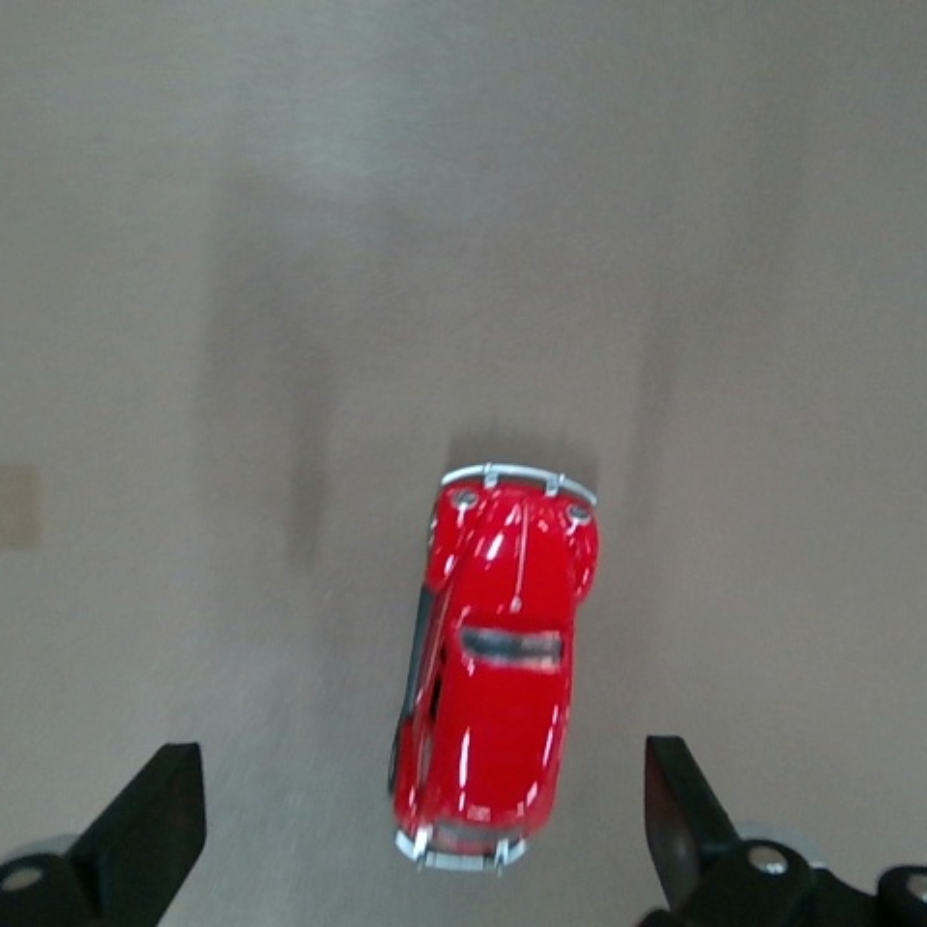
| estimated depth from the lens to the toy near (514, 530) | 19.3 centimetres |
